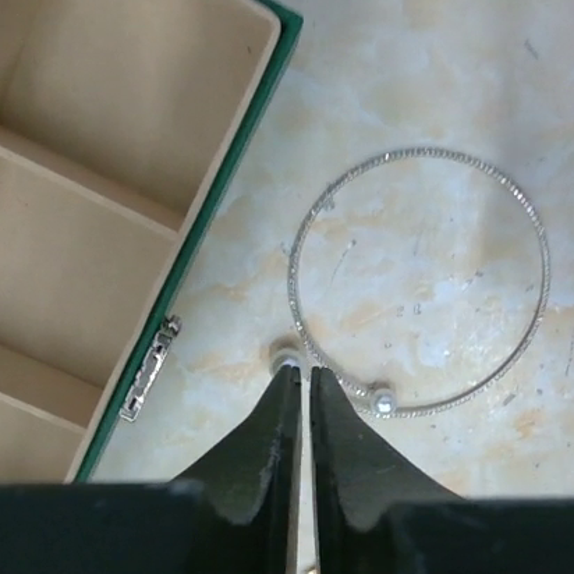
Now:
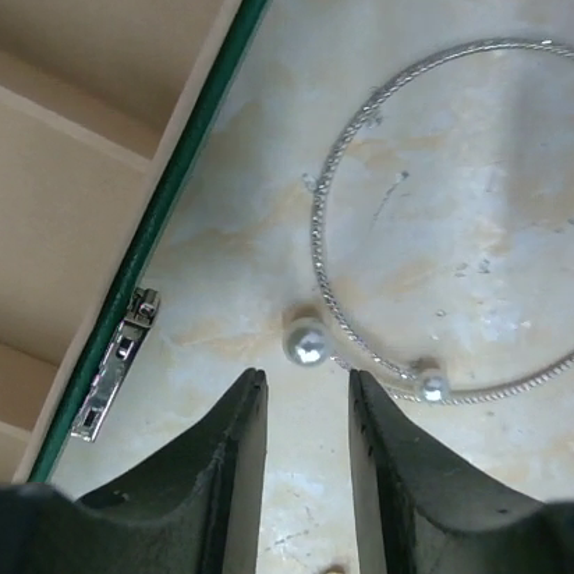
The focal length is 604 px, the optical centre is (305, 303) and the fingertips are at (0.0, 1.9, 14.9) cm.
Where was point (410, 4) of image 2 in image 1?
[350, 129]
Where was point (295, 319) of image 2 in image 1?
[278, 350]
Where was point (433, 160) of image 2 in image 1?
[374, 232]
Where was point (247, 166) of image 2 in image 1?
[241, 238]
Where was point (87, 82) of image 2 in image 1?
[134, 183]
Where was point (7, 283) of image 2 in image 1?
[69, 324]
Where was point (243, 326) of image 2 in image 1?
[239, 357]
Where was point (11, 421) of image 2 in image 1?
[72, 421]
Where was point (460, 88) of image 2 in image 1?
[388, 182]
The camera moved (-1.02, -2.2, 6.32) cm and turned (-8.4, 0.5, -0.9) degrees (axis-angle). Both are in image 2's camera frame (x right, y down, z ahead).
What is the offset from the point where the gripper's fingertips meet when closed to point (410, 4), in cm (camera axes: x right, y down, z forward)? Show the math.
In image 1: (350, 129)
Lens distortion: small
Without the rotation = (350, 129) rotated by (8.4, -0.5, 0.9) degrees = (351, 29)
Shift in x = 351 - 410 = -59 px
Pixels from centre = 351 - 305 = 46 px
Depth = (focal length · move right - pixels from centre · move ahead) / shift = (604 · (-1.02) - 46 · 6.32) / (-59) = (-616.08 - 290.72) / (-59) = -906.8 / (-59) = 15.4 cm
Right of the camera = (x - centre x) · depth / focal length = (410 - 305) · 15.4 / 604 = 2.7 cm
Down from the camera = (y - centre y) · depth / focal length = (4 - 303) · 15.4 / 604 = -7.6 cm
From the fingertips = (right, down, depth) - fingertips = (2.7, -7.6, 15.4) - (0.0, 1.9, 14.9) = (2.7, -9.5, 0.5) cm
Between the fingers? no
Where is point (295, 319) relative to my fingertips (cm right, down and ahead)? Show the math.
In image 1: (278, 350)
Lens distortion: small
Without the rotation = (278, 350) rotated by (8.4, -0.5, 0.9) degrees = (273, 261)
Shift in y = 261 - 319 = -58 px
Pixels from centre = 261 - 303 = -42 px
Depth = (focal length · move down - pixels from centre · move ahead) / shift = (604 · (-2.2) - (-42) · 6.32) / (-58) = (-1328.8 - (-265.44)) / (-58) = -1063.36 / (-58) = 18.3 cm
Right of the camera = (x - centre x) · depth / focal length = (295 - 305) · 18.3 / 604 = -0.3 cm
Down from the camera = (y - centre y) · depth / focal length = (319 - 303) · 18.3 / 604 = 0.5 cm
From the fingertips = (right, down, depth) - fingertips = (-0.3, 0.5, 18.3) - (0.0, 1.9, 14.9) = (-0.3, -1.4, 3.4) cm
Between the fingers? no
